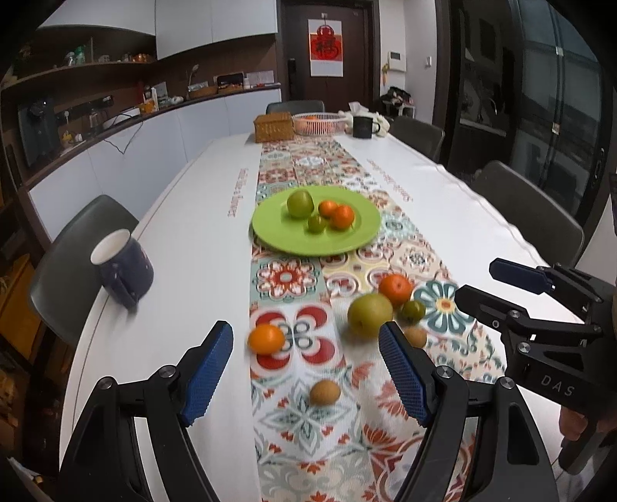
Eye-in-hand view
Operator: Answer this for the image: the yellow-green pear at (369, 313) closer to the camera than the dark blue mug at (123, 267)? Answer yes or no.
Robot: yes
Operator: Answer this for the image: the patterned table runner at (309, 443) closer to the camera than the spot at (376, 220)? Answer yes or no.
Robot: yes
Operator: Answer this for the image: the small green fruit at (317, 222) closer to the camera than the larger orange at (395, 288)? Answer yes or no.
Robot: no
